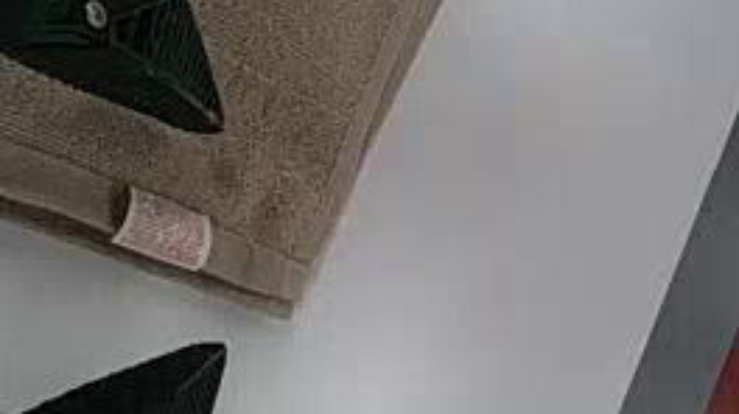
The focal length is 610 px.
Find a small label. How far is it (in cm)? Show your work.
Position in the image: (166, 230)
Edges: (127, 217), (208, 246)
Size in the image = √((208 − 127)² + (246 − 217)²) = 86 px
True size ≈ 2.5 cm
Depth = focal length × true size ÷ size in the image = 610 × 2.5 ÷ 86 = 17.7 cm
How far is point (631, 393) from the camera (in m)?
1.662
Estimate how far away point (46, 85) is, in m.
0.174
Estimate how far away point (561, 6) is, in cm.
28.0
